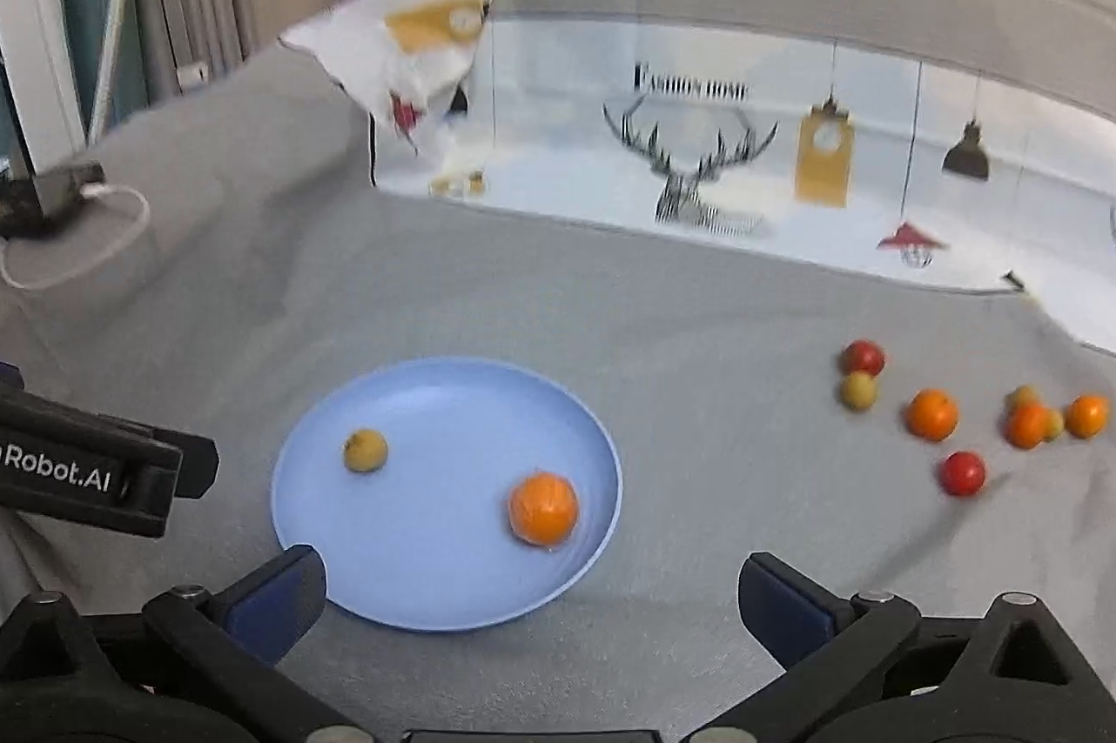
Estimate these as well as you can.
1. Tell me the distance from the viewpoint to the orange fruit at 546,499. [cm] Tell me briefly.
Approximately 33.3 centimetres.
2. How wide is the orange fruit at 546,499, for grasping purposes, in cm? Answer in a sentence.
That'd be about 3.6 centimetres.
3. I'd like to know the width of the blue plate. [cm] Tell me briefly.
Probably around 19.3 centimetres.
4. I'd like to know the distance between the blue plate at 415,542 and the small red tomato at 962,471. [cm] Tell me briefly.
roughly 34.5 centimetres
